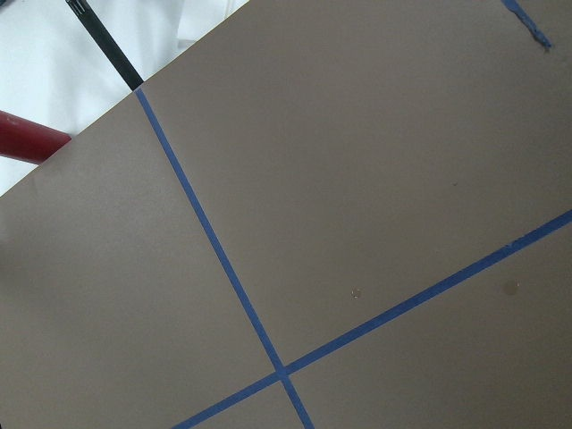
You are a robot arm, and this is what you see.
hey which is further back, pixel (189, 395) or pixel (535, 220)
pixel (189, 395)
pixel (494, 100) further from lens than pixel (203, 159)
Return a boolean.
false
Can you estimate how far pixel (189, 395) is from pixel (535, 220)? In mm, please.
approx. 415mm
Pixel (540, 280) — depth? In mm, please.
approx. 389mm
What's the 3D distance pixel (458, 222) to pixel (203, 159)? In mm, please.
approx. 298mm
